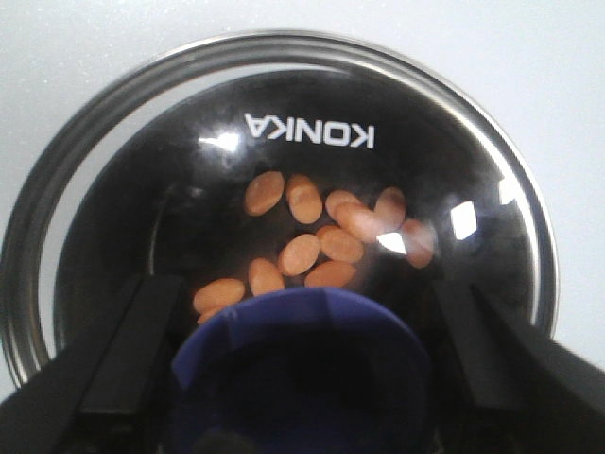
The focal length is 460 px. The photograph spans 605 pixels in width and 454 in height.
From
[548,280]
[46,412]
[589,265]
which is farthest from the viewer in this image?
[589,265]

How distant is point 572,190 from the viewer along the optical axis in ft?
0.854

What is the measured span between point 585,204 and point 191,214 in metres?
0.216

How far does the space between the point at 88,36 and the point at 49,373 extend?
205 mm

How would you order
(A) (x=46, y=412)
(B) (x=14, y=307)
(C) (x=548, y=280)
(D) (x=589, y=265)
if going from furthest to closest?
(D) (x=589, y=265), (C) (x=548, y=280), (B) (x=14, y=307), (A) (x=46, y=412)

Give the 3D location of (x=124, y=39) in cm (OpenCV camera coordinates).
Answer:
(-8.9, -8.3, 23.4)

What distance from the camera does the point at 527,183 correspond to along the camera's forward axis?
23.6 centimetres

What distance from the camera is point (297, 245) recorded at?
239 mm

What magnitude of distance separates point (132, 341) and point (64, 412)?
18 millimetres

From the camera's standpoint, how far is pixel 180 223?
23.6 cm

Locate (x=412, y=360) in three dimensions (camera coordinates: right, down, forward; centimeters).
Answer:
(2.2, 3.1, 9.4)

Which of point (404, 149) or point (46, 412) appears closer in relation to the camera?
point (46, 412)

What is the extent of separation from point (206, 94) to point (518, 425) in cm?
18.7

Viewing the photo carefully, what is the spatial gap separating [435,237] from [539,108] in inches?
3.64

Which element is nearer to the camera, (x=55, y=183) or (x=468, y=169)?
(x=55, y=183)

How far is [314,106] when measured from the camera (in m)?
0.235

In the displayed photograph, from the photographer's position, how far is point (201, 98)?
21.8cm

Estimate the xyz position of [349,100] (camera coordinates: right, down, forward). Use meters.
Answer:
(0.024, -0.054, 0.237)

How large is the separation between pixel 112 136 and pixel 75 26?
0.281 ft

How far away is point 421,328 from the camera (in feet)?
0.355

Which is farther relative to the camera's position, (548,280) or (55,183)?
(548,280)

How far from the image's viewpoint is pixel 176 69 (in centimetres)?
18.1

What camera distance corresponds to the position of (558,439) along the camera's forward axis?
0.223ft
